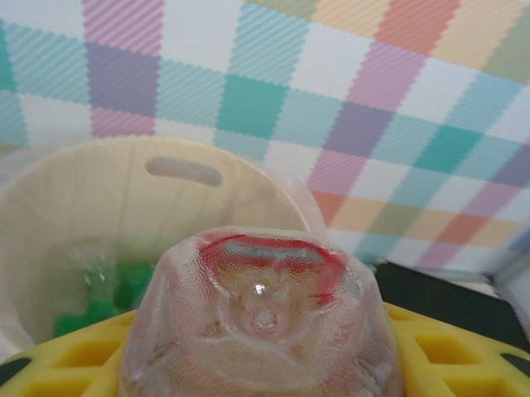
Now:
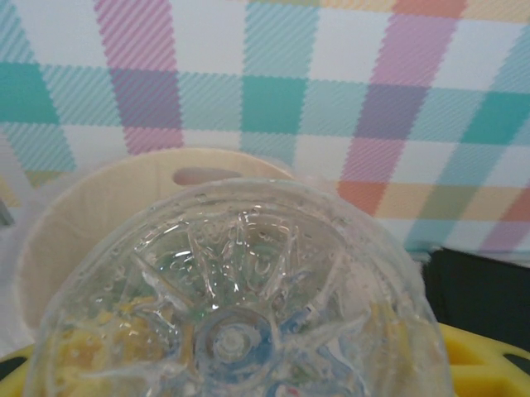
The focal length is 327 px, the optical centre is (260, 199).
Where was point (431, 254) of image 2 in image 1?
[377, 266]
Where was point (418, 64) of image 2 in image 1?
[389, 90]
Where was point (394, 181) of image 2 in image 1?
[352, 195]
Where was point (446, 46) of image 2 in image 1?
[414, 79]
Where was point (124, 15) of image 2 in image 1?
out of view
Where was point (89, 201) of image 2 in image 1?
[55, 179]
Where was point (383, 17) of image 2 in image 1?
[365, 42]
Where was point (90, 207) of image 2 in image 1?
[56, 186]
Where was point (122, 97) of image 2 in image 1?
[95, 74]
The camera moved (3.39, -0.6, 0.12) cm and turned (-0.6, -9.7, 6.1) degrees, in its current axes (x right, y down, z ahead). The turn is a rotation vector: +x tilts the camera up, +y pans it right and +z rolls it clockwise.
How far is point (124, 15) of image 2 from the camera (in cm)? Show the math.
In image 1: out of view, so can't triangulate
Depth by eye ≈ 37.9 cm
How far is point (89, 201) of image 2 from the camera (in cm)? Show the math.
In image 1: (55, 179)
Lens distortion: small
Without the rotation = (55, 179) rotated by (0.6, 9.7, -6.1) degrees = (124, 195)
Parallax in x = 124 − 89 = 35 px
Pixels from centre = 124 − 260 = -136 px
Depth = (focal length × move right − pixels from centre × move ahead) / parallax = (327 × 3.39 − (-136) × 0.12) / 35 = (1108.53 − (-16.32)) / 35 = 1124.85 / 35 = 32.1 cm
